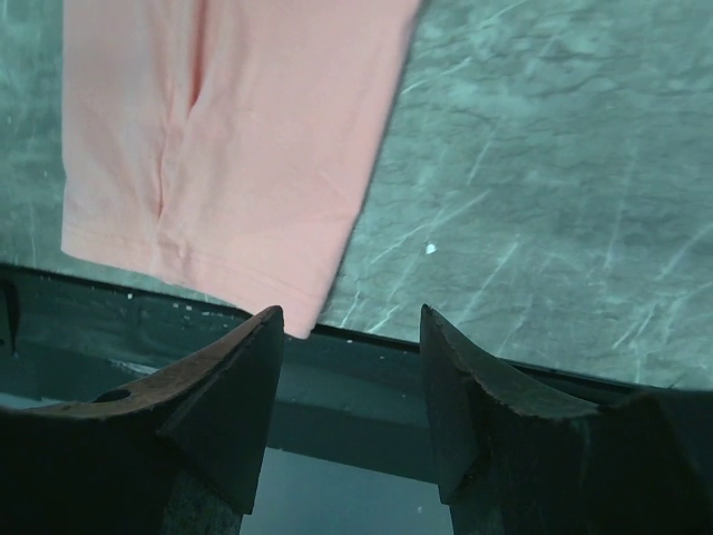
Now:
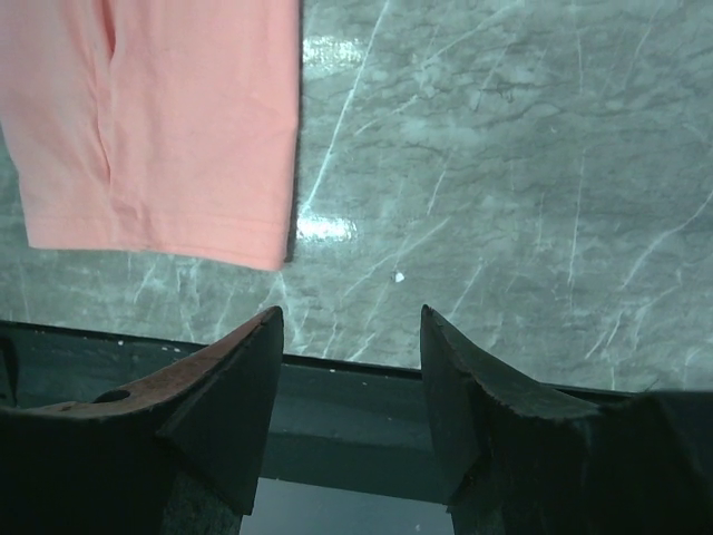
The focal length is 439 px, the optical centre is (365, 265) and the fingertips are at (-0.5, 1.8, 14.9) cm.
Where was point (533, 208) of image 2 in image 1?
[577, 188]
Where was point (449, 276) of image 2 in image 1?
[482, 252]
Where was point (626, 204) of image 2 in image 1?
[675, 191]
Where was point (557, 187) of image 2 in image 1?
[605, 167]
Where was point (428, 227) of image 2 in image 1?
[466, 199]
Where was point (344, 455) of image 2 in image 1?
[353, 430]
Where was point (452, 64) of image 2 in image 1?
[512, 26]
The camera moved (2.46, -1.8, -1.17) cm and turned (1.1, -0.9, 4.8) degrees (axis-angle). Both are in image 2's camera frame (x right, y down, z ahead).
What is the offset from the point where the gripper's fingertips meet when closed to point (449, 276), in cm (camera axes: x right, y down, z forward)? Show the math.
In image 1: (482, 252)
Lens distortion: small
Corrected for the turn = (482, 252) rotated by (-1.1, 0.9, -4.8) degrees = (488, 250)
Parallax in x = 488 - 449 = 39 px
Pixels from centre = 488 - 365 = 123 px
Depth = (focal length * move right - pixels from centre * move ahead) / parallax = (439 * 2.46 - 123 * (-1.17)) / 39 = (1079.94 - (-143.91)) / 39 = 1223.85 / 39 = 31.4 cm
Right of the camera = (x - centre x) * depth / focal length = (449 - 365) * 31.4 / 439 = 6.0 cm
Down from the camera = (y - centre y) * depth / focal length = (276 - 265) * 31.4 / 439 = 0.8 cm
Offset = (right, down, depth) - fingertips = (6.0, 0.8, 31.4) - (-0.5, 1.8, 14.9) = (6.5, -1.0, 16.5) cm
Between the fingers? no
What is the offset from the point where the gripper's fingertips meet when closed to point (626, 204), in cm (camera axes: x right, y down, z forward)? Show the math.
In image 1: (675, 191)
Lens distortion: small
Corrected for the turn = (675, 191) rotated by (-1.1, 0.9, -4.8) degrees = (677, 173)
Parallax in x = 677 - 626 = 51 px
Pixels from centre = 677 - 365 = 312 px
Depth = (focal length * move right - pixels from centre * move ahead) / parallax = (439 * 2.46 - 312 * (-1.17)) / 51 = (1079.94 - (-365.04)) / 51 = 1444.98 / 51 = 28.3 cm
Right of the camera ~ 17.1 cm
Down from the camera ~ -4.0 cm
Offset = (right, down, depth) - fingertips = (17.1, -4.0, 28.3) - (-0.5, 1.8, 14.9) = (17.6, -5.8, 13.4) cm
Between the fingers? no
